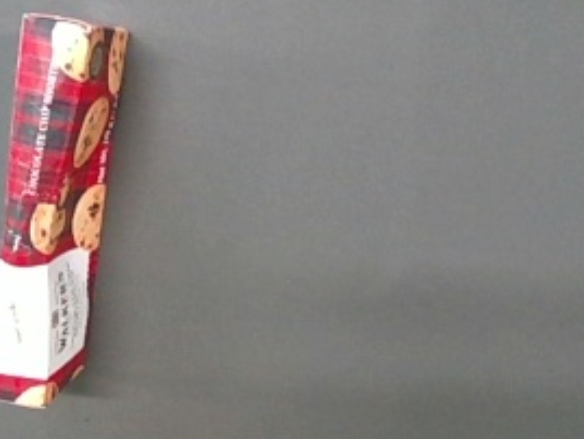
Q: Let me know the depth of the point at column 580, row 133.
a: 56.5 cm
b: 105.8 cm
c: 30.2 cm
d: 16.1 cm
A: a
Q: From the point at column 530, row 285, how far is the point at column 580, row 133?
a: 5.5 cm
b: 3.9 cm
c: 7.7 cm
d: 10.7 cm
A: d
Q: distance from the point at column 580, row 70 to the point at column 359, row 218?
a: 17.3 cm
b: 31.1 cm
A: a
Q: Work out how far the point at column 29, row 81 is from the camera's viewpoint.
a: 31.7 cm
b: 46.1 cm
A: b
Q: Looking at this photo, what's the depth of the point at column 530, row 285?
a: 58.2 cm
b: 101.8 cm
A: a
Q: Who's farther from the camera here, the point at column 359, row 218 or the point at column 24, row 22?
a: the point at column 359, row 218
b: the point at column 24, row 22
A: a
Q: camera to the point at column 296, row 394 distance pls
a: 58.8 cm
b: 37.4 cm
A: a
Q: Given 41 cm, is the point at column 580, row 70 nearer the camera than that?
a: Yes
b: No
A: b
